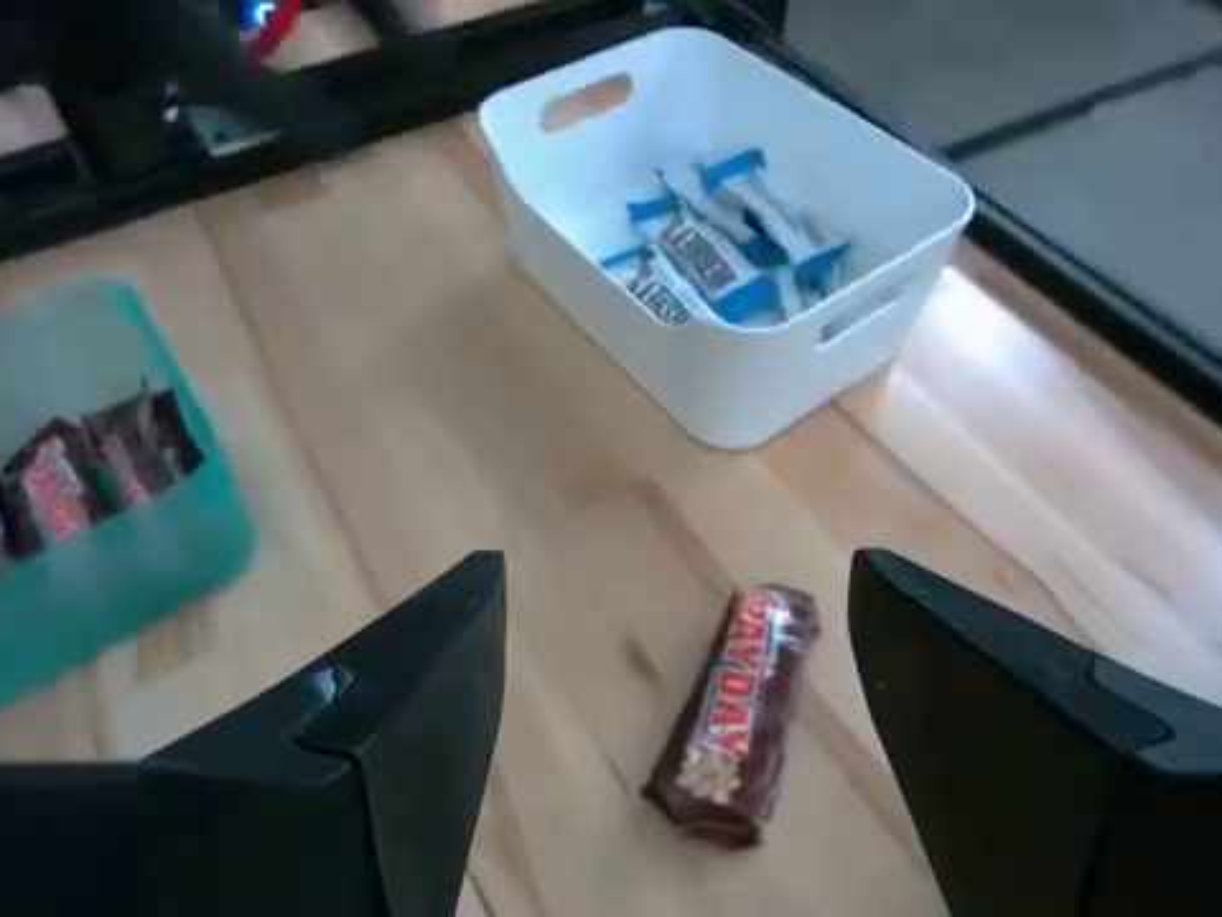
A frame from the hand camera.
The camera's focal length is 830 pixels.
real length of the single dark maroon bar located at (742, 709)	9 cm.
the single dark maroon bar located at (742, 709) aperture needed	3 cm.
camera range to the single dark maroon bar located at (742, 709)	26 cm.
